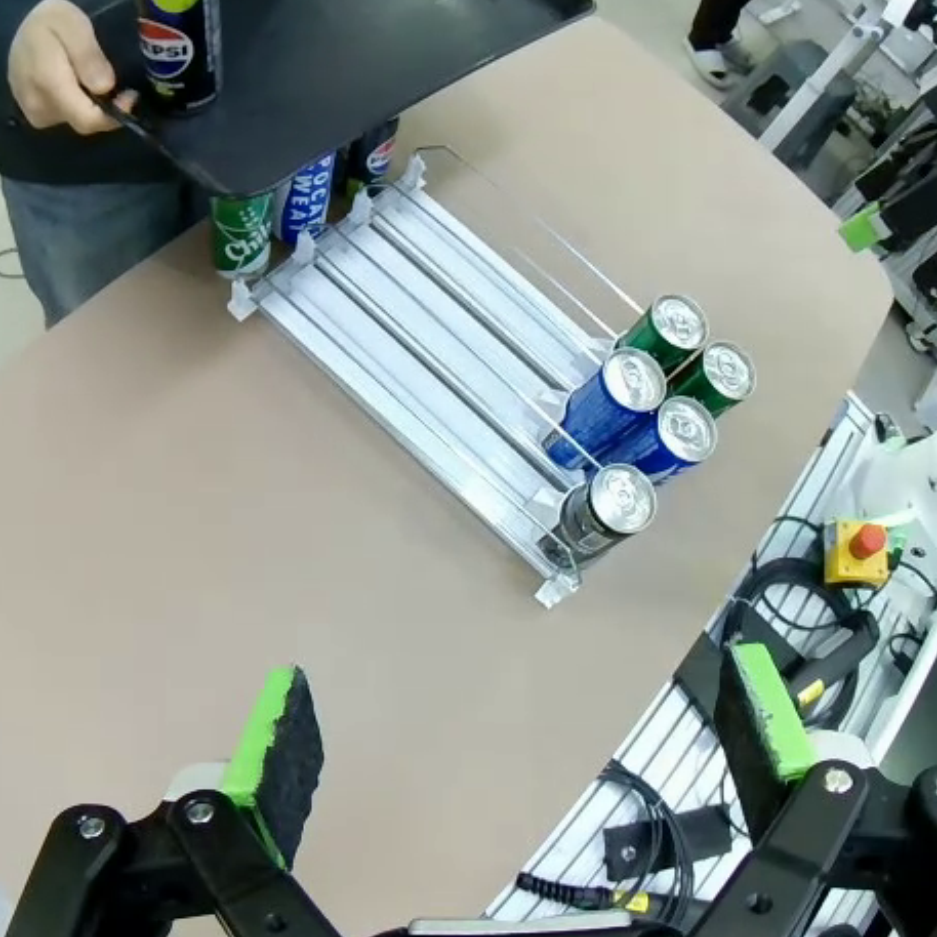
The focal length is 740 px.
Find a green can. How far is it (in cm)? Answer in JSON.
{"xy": [718, 376], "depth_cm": 55.8}
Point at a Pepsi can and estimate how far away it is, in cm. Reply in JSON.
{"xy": [177, 50], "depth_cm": 38.3}
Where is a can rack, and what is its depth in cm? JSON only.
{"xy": [464, 351], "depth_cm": 66.3}
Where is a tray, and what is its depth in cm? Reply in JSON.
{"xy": [331, 48], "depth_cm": 48.0}
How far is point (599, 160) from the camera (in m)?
0.803
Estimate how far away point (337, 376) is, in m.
0.622
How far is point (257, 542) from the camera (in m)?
0.566
